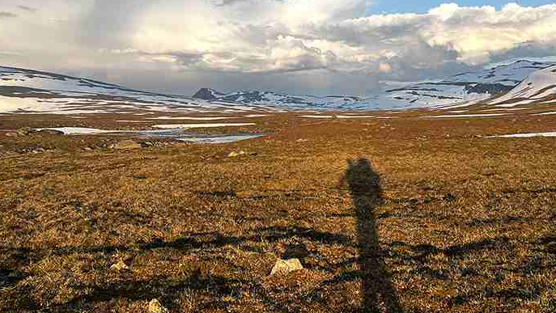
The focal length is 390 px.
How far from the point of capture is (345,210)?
70.1 feet

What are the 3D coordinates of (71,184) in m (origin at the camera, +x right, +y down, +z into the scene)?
(-15.77, 2.21, 29.89)

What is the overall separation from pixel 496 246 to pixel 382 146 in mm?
39070

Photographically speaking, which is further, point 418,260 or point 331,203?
point 331,203

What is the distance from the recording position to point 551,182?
25.3 meters

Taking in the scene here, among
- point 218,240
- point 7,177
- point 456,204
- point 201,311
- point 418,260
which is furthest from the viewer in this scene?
point 7,177

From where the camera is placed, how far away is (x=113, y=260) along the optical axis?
1451 centimetres

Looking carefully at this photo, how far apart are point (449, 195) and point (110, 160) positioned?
123 ft

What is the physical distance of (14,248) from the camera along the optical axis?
53.3 ft

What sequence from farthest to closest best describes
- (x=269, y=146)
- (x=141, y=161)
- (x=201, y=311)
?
(x=269, y=146) → (x=141, y=161) → (x=201, y=311)

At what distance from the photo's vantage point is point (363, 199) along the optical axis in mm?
23883

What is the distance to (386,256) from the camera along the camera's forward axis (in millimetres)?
14250

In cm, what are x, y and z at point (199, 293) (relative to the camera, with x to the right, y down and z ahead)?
(-238, 419, 1171)

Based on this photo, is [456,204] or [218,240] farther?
[456,204]

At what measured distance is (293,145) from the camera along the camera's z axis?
5878 centimetres

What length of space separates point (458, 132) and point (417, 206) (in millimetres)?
62388

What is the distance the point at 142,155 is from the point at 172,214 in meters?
32.5

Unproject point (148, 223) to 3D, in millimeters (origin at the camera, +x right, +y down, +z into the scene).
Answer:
(-6473, 3384, 19469)

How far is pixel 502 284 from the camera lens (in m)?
11.4

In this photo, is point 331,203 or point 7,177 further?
point 7,177

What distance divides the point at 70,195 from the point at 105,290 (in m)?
16.4

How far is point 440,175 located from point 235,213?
17527 millimetres

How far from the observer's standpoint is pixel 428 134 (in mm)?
74096
